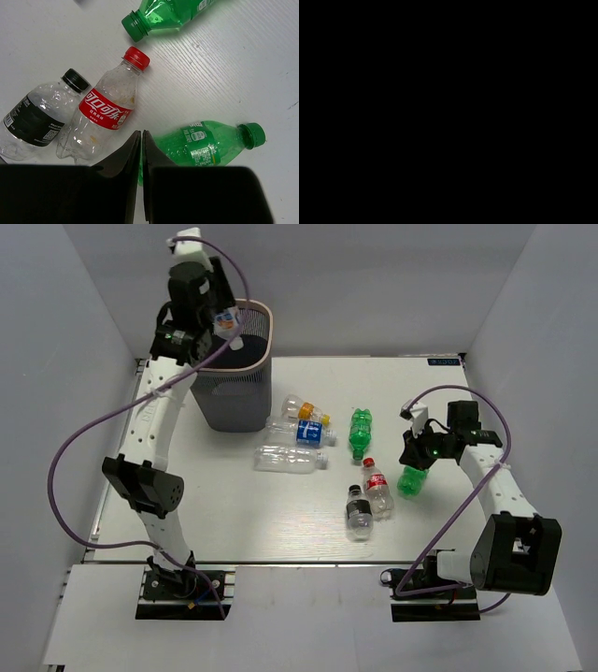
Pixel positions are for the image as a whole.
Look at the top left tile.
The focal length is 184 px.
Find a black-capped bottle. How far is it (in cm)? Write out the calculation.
Pixel: (39, 117)
Endpoints: (23, 97), (58, 132)
Span in the image = sqrt((58 - 23)^2 + (132 - 97)^2) = 49 px
Actual span: about 5.8 cm
Depth = focal length * actual span / span in the image = 184 * 5.8 / 49 = 21.8 cm
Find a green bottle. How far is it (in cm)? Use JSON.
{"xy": [201, 142], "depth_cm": 19.8}
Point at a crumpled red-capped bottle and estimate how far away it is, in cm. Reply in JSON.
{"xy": [105, 114], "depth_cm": 20.3}
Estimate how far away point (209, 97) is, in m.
0.244
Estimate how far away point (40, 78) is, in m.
0.269
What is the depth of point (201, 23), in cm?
23.4
